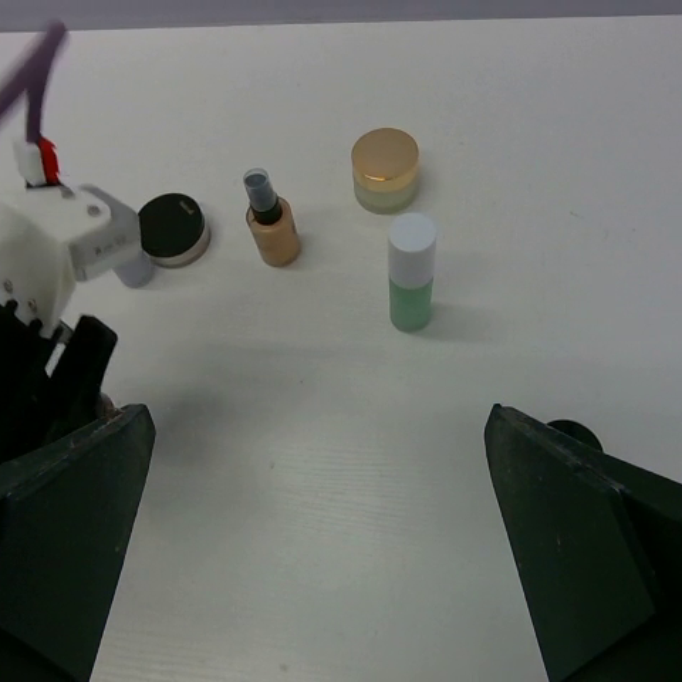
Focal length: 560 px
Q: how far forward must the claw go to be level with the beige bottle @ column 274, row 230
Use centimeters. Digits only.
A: 26.7
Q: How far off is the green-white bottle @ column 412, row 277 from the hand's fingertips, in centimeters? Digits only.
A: 23.2
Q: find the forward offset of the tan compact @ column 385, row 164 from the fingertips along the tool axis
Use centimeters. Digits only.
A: 32.3
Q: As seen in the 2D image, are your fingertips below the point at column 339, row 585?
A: no
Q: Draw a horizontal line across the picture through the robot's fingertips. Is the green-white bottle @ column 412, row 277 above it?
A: yes
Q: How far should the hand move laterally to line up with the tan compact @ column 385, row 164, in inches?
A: right by 2.2
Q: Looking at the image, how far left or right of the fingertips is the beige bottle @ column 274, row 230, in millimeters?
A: left by 33
